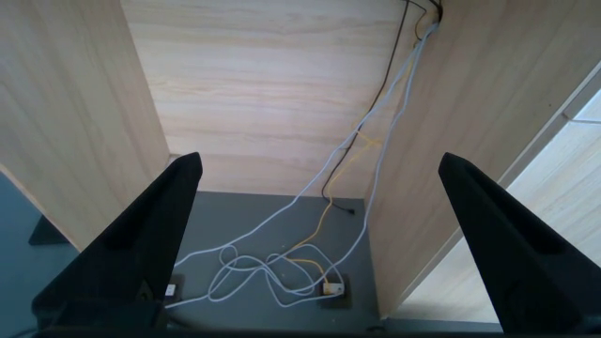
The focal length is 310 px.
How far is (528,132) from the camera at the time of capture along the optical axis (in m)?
0.430

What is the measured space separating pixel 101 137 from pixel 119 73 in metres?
0.157

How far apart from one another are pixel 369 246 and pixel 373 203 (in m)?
0.149

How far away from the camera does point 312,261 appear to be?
1040mm

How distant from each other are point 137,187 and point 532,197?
33.86 inches

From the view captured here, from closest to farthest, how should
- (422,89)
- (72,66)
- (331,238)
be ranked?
(72,66) < (422,89) < (331,238)

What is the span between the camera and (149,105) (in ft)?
2.813

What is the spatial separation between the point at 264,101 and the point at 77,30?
1.433ft

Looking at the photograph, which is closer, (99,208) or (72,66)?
(72,66)

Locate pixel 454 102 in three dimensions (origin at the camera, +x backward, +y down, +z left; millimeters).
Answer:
(-606, -148, -291)

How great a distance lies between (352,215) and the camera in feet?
3.766

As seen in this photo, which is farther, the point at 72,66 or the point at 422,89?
the point at 422,89

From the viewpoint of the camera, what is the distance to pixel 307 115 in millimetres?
913

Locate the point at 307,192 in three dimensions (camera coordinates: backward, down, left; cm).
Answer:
(-116.8, 4.8, -1.5)

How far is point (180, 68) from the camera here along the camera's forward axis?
31.60 inches

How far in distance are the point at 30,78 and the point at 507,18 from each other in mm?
737

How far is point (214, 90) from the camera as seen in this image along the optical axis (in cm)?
85.0

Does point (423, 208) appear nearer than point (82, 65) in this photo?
No

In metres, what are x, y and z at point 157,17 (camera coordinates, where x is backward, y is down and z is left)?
(-0.709, -0.370, 0.334)

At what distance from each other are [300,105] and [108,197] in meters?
0.530

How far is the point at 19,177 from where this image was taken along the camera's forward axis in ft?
1.569

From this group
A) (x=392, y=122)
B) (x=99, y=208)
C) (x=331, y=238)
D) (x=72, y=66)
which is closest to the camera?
(x=72, y=66)

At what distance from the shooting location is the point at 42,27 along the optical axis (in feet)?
1.640
